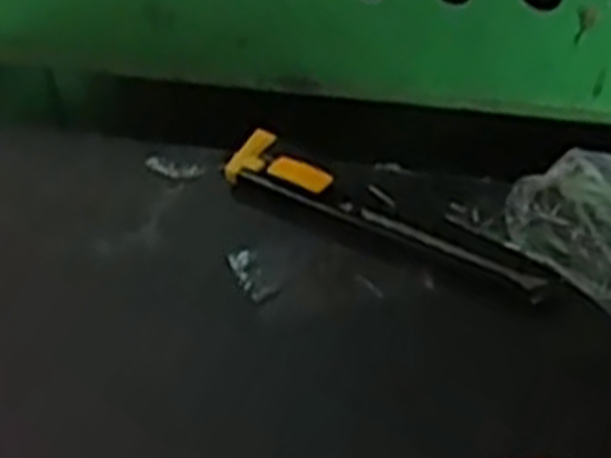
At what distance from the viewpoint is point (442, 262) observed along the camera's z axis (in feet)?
1.62

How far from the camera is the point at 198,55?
74.1cm

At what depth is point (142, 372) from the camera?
18.41 inches

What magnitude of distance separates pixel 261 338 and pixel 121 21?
0.33m

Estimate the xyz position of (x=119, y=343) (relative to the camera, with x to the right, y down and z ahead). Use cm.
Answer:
(-7.3, 4.5, 47.9)

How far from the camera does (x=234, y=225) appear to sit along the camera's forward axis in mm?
533

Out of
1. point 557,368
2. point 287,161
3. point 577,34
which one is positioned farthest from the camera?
point 577,34

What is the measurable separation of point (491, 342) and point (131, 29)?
36.8 cm

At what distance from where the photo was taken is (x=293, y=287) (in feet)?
1.64

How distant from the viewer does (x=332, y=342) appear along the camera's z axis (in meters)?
0.48

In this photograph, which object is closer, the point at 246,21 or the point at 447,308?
the point at 447,308

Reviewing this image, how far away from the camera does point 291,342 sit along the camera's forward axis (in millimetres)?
476

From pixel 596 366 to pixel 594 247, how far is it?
0.185ft

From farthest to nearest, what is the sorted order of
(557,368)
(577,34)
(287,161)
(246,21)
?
1. (246,21)
2. (577,34)
3. (287,161)
4. (557,368)

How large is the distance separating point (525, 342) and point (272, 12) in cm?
30.7

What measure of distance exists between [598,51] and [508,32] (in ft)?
0.17

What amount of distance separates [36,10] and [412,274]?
373 mm

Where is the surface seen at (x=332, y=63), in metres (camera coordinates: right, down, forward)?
(0.016, -0.098, 0.712)

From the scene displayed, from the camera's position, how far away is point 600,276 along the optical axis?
1.586 ft

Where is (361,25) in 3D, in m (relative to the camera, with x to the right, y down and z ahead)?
(0.032, -0.117, 0.689)

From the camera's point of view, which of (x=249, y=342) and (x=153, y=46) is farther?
(x=153, y=46)

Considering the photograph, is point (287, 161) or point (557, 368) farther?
point (287, 161)

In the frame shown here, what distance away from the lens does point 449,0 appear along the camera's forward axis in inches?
25.97
